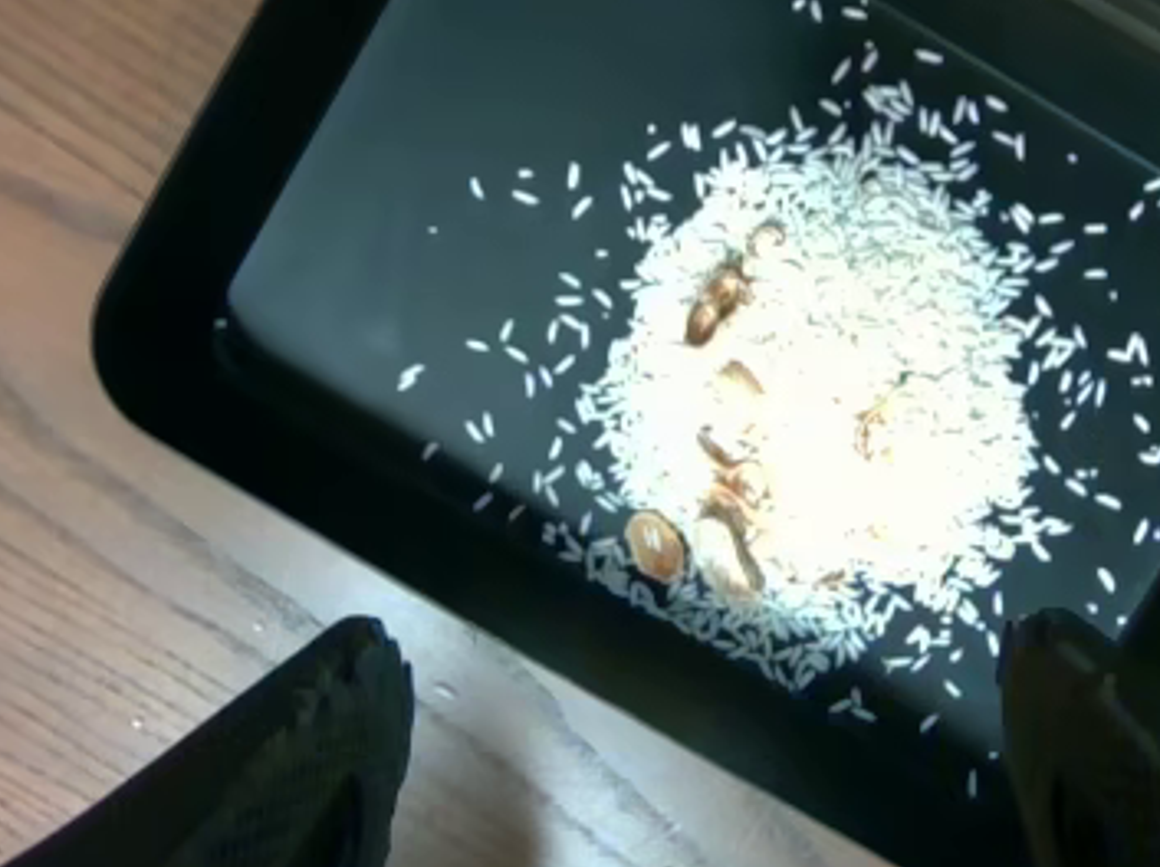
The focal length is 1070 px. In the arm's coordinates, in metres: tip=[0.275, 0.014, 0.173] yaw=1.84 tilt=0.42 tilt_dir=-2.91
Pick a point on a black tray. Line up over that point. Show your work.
Black tray: at (323, 264)
Where the gripper would land: (677, 399)
Gap right in the picture ~ -0.092 m
Gap up in the picture ~ 0.034 m
Picture right, in the arm's axes = (cos(yaw), sin(yaw)) = (cos(1.84), sin(1.84)) = (-0.266, 0.964)
Picture up, in the arm's axes = (-sin(yaw), cos(yaw)) = (-0.964, -0.266)
Move = gap right * picture right + gap up * picture up = -0.092 * (-0.266, 0.964) + 0.034 * (-0.964, -0.266) = (-0.008, -0.098) m
Target = tip + move = (0.275, 0.014) + (-0.008, -0.098) = (0.267, -0.084) m
Length of the move = sqrt((-0.008)**2 + (-0.098)**2) = 0.098 m
Lined up before moving (within 0.02 m)? 0.098 >= 0.02, so no
